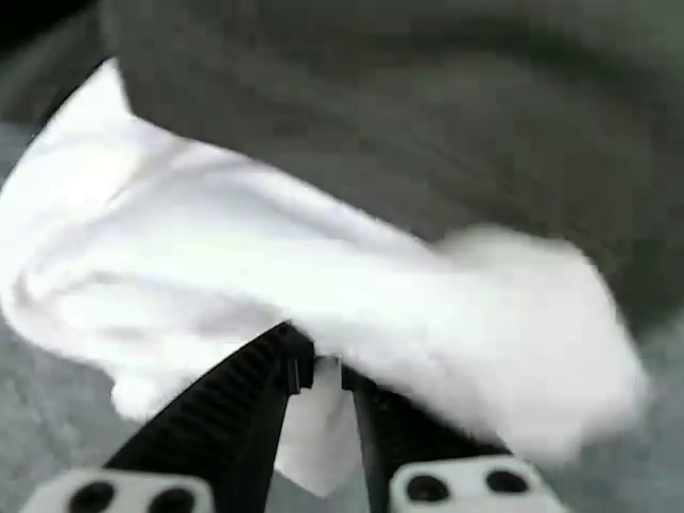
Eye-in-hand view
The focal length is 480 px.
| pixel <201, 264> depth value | 12.3 centimetres |
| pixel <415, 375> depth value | 10.9 centimetres |
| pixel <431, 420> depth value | 9.5 centimetres |
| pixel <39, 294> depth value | 13.2 centimetres |
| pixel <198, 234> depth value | 12.3 centimetres |
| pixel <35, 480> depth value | 16.6 centimetres |
